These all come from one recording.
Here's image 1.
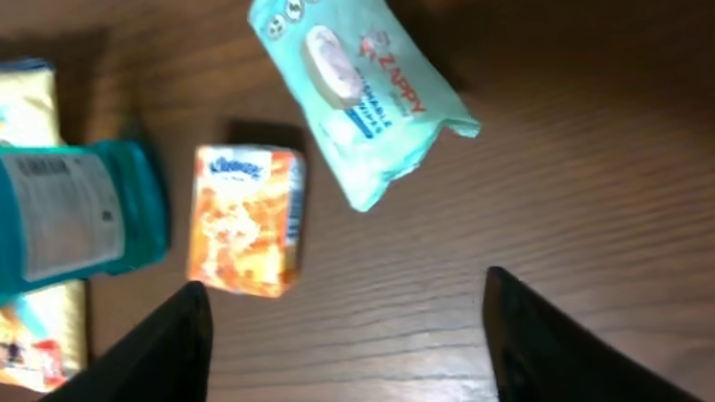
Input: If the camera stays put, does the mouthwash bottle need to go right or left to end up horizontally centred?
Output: Right
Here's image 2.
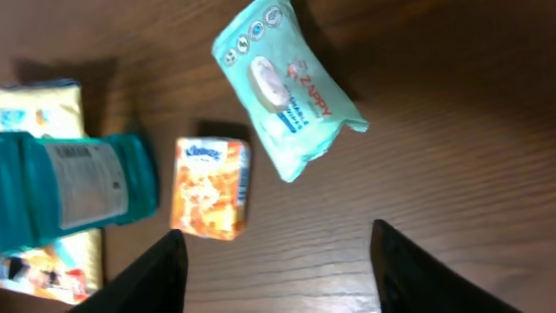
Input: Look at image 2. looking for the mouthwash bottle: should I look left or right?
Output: Left
